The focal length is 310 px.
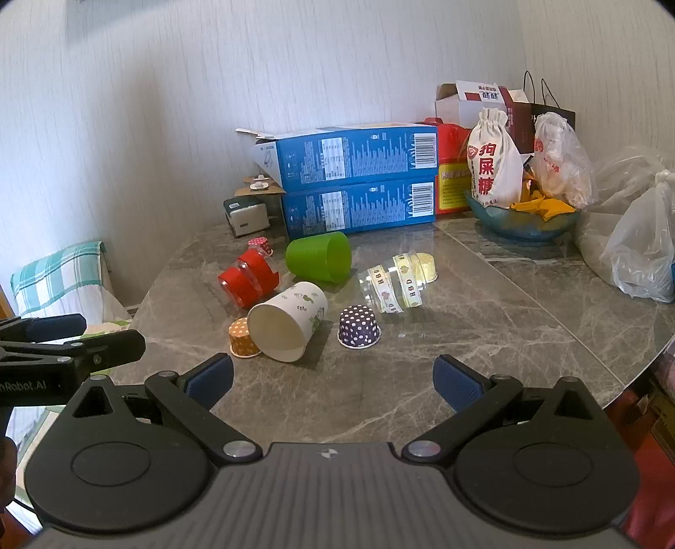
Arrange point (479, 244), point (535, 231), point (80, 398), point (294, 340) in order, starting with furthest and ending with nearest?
1. point (479, 244)
2. point (535, 231)
3. point (294, 340)
4. point (80, 398)

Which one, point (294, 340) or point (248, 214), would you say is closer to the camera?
point (294, 340)

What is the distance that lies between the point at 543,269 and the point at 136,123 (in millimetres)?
961

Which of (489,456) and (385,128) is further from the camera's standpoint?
(385,128)

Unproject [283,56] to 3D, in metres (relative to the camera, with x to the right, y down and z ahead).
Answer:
(-0.125, -0.564, 0.639)

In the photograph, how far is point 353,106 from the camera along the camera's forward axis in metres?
0.736

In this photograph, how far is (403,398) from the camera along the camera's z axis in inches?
10.63

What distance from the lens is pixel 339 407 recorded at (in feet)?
0.890

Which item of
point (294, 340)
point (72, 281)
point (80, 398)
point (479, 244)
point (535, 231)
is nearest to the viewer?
point (80, 398)

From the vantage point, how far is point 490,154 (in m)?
0.472

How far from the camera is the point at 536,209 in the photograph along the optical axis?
0.428 metres

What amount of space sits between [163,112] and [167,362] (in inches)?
25.66

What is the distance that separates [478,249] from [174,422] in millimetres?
531

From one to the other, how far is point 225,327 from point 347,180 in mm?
342

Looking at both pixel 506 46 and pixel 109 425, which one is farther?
pixel 506 46

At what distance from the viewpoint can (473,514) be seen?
3.7cm

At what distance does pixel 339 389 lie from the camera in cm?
29.1

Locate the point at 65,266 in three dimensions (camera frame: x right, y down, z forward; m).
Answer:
(-0.766, -0.042, 0.658)

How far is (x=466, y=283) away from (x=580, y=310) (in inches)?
6.84

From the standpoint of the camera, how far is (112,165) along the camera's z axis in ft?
2.181

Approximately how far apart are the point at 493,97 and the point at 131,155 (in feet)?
3.210

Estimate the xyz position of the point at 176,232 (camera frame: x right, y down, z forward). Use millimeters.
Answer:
(-435, -135, 796)

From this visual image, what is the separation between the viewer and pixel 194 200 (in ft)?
2.516
